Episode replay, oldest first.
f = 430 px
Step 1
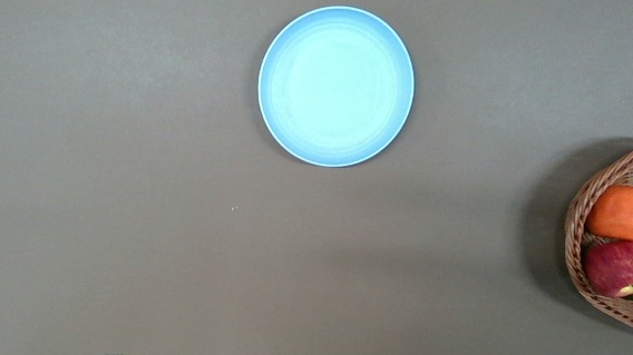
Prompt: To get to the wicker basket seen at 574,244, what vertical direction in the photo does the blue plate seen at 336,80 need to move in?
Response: Down

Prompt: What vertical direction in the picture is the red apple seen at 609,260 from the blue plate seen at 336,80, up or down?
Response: Down

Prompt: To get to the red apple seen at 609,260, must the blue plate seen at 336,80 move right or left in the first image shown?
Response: Right

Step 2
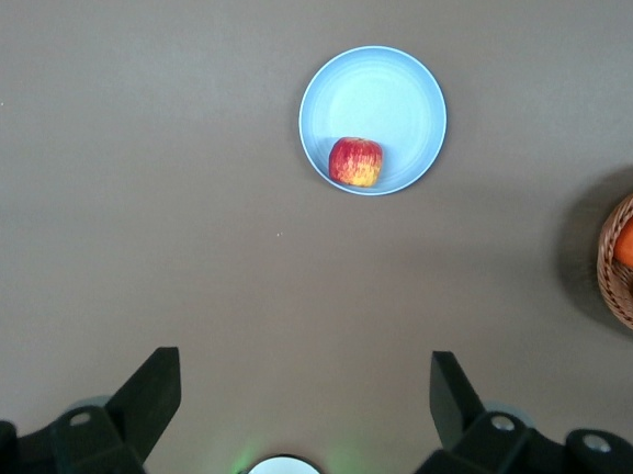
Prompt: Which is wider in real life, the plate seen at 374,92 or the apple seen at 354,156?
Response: The plate

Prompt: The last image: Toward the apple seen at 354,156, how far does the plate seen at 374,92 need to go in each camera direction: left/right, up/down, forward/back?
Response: Left: 2.9 cm; down: 9.3 cm; back: 3.9 cm

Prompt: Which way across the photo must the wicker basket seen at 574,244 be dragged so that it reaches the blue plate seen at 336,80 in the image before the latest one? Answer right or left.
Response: Left

